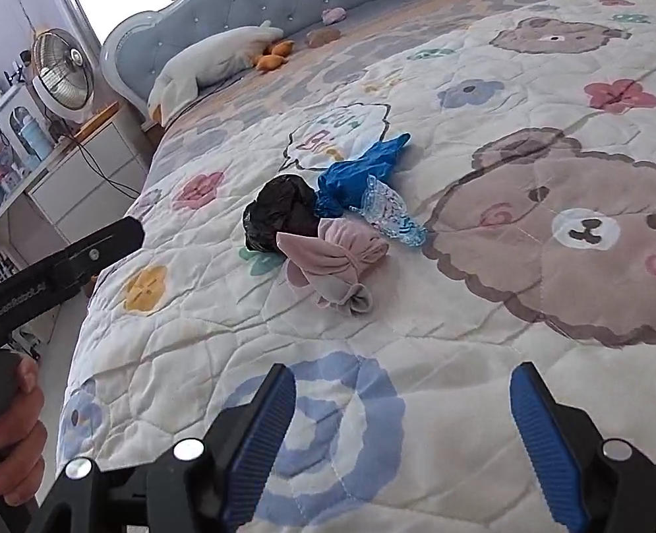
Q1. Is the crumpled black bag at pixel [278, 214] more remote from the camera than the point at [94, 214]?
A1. nope

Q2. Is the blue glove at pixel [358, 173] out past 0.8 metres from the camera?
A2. nope

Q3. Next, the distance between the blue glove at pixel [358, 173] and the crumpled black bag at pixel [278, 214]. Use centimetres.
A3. 8.2 centimetres

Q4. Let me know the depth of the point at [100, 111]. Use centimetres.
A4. 165.4 centimetres

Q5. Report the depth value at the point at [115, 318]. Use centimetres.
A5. 38.5 centimetres

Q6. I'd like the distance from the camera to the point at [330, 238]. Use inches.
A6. 10.6 inches

